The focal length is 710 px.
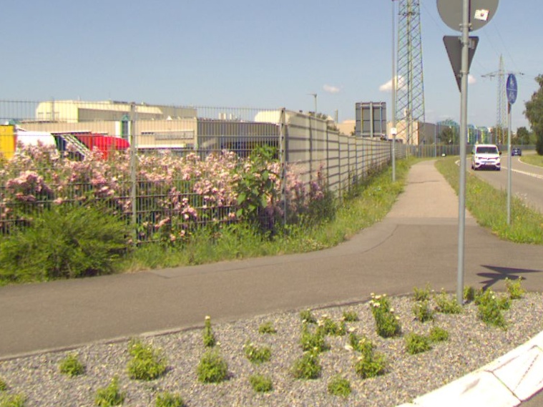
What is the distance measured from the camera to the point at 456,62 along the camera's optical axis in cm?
652

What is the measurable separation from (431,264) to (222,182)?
11.0ft

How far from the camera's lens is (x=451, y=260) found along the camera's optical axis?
30.8ft

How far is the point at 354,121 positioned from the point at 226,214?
3779 centimetres

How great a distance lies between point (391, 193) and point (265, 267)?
1504 cm

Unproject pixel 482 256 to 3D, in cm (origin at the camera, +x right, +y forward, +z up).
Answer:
(294, 984, -70)

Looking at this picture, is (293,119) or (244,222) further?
(293,119)

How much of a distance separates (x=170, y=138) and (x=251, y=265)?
2.21m

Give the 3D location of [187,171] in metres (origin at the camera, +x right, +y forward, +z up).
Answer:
(-1.44, 12.37, 0.54)

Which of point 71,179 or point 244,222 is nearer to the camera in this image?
point 71,179

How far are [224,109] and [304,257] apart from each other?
96.1 inches

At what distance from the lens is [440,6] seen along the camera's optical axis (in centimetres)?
654

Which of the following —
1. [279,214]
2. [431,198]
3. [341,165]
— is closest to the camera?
[279,214]

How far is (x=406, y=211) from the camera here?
60.5 ft

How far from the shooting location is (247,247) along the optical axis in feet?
32.9

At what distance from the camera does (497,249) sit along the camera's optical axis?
1041 cm

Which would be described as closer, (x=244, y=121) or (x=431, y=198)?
(x=244, y=121)

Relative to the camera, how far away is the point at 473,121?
6441 mm

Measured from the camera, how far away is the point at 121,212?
31.8ft

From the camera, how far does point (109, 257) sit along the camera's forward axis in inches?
347

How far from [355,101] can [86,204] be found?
39.5 metres

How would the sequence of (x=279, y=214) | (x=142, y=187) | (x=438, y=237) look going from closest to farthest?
(x=142, y=187)
(x=279, y=214)
(x=438, y=237)

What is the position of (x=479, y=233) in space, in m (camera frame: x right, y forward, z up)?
(3.76, 12.71, -0.52)
